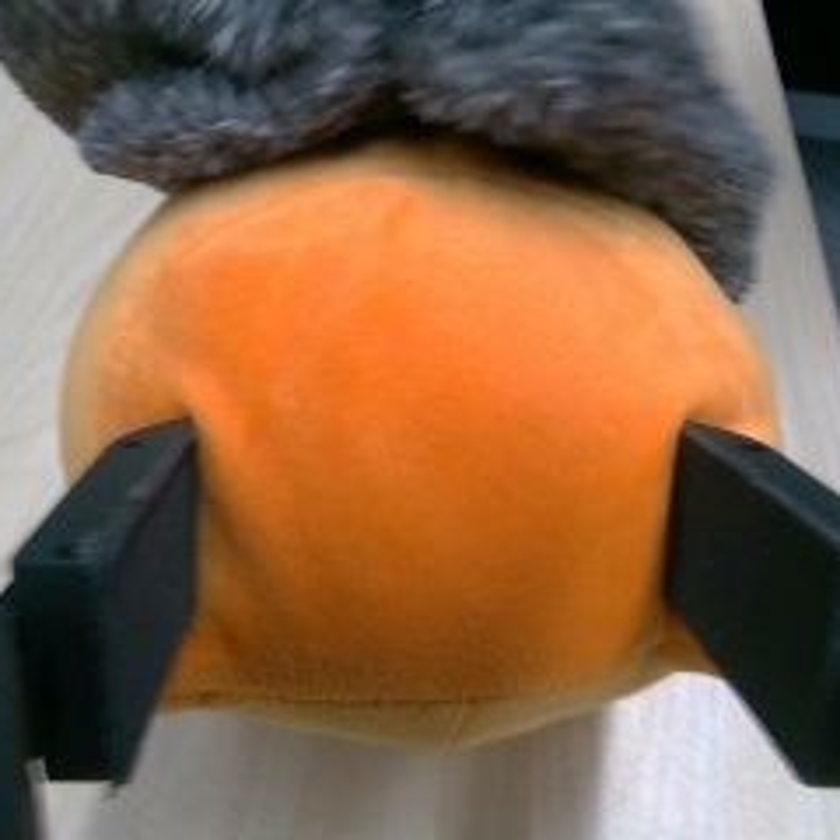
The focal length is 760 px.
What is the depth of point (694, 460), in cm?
8.8
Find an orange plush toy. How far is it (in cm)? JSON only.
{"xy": [428, 278], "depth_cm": 8.6}
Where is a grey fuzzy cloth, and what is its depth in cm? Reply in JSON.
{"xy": [197, 89], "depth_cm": 10.6}
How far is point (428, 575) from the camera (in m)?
0.088
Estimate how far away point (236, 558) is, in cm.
8.9
